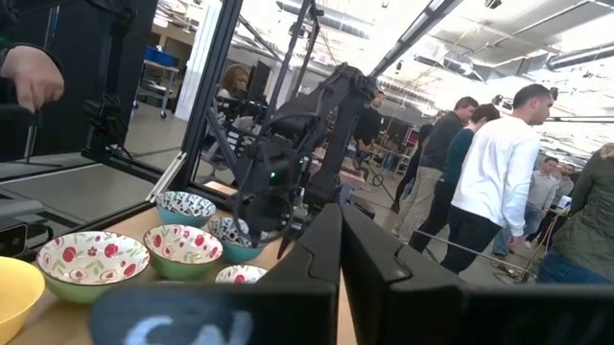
Measured from the camera, point (66, 286) is 341mm away.
Measured from the camera, point (107, 138) is 804mm away.
Measured from the camera, point (567, 230) is 1286mm away.
Measured from the camera, point (126, 252) is 437mm away.
Measured from the camera, point (267, 148) is 467mm away.
Measured from the camera, point (356, 307) is 84mm away.
Seen from the camera, point (114, 128) lies at a depth of 806mm.
